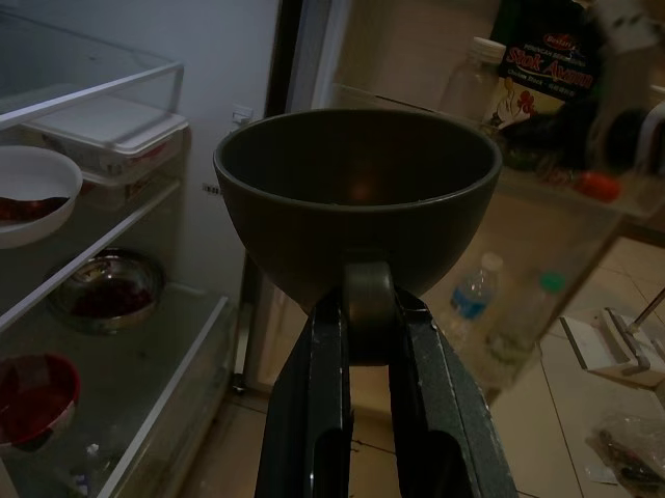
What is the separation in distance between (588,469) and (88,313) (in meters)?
1.077

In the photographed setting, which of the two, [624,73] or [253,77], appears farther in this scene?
[253,77]

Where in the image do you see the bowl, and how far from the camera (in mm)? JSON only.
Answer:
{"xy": [360, 196], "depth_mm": 188}

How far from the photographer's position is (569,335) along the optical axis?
129.3 cm

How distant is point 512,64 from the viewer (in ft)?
1.539

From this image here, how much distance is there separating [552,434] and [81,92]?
1144 millimetres

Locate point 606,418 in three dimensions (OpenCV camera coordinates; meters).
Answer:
(0.686, 0.424, 1.026)

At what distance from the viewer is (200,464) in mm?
759

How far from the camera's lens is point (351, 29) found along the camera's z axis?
497 mm

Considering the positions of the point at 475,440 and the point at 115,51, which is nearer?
the point at 475,440

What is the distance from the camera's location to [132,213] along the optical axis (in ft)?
1.798

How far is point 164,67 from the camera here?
0.508 m

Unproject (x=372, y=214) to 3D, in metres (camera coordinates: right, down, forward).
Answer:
(0.010, -0.008, 0.099)

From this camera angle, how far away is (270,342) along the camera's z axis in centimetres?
80.6

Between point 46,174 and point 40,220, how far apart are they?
0.071 meters

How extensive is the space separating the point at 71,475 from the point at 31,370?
0.502 feet

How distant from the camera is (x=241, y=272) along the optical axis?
0.717 meters
